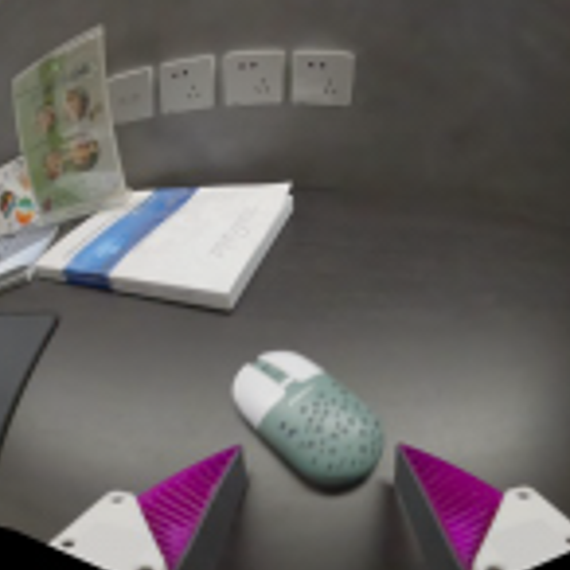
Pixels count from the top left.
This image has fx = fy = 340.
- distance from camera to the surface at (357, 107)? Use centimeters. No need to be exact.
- ~46 cm
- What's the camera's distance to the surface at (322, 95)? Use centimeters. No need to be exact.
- ~45 cm
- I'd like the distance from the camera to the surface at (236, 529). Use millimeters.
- ~154 mm
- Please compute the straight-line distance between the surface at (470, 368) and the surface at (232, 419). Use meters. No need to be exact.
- ~0.19 m
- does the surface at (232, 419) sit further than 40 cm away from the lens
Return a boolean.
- false
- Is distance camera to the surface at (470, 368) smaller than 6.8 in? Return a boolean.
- false
